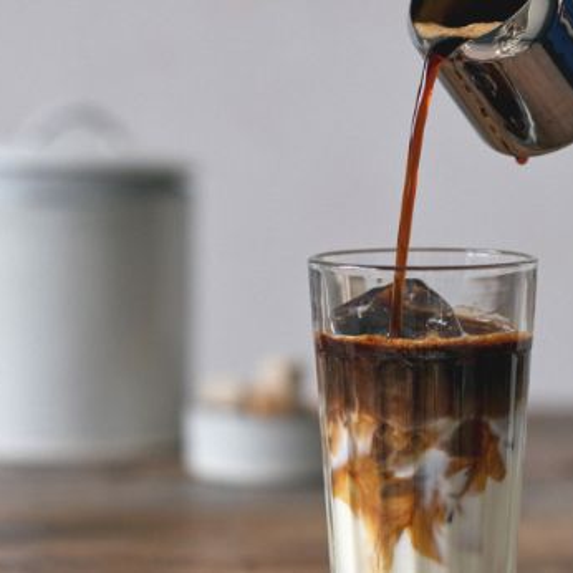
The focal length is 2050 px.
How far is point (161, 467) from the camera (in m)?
1.079
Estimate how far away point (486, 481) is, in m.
0.724
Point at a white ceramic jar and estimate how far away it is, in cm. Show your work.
Position in the image: (68, 290)
Edge pixels: (45, 121), (95, 459)
Size in the image = √((95 - 45)² + (459 - 121)²) = 342 px
Actual size ≈ 18.4 cm
Distance = focal length · actual size / size in the image = 2050 · 18.4 / 342 = 110.3 cm
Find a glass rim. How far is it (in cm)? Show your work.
Position in the image: (433, 267)
Edge pixels: (308, 259), (535, 259)
Size in the image = 535 - 308 = 227 px
Actual size ≈ 8.1 cm
Distance = focal length · actual size / size in the image = 2050 · 8.1 / 227 = 73.1 cm
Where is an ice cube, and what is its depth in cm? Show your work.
Position in the image: (413, 313)
Edge pixels: (332, 313), (452, 313)
Size in the image = 452 - 332 = 120 px
Actual size ≈ 4.2 cm
Distance = focal length · actual size / size in the image = 2050 · 4.2 / 120 = 71.8 cm
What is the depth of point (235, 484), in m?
1.033
